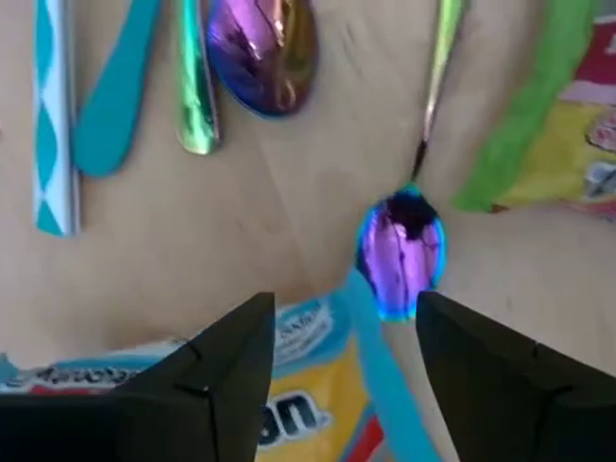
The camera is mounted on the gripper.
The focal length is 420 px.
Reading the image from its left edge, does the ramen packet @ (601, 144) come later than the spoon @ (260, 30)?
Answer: yes
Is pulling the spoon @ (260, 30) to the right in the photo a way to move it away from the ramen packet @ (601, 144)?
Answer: no
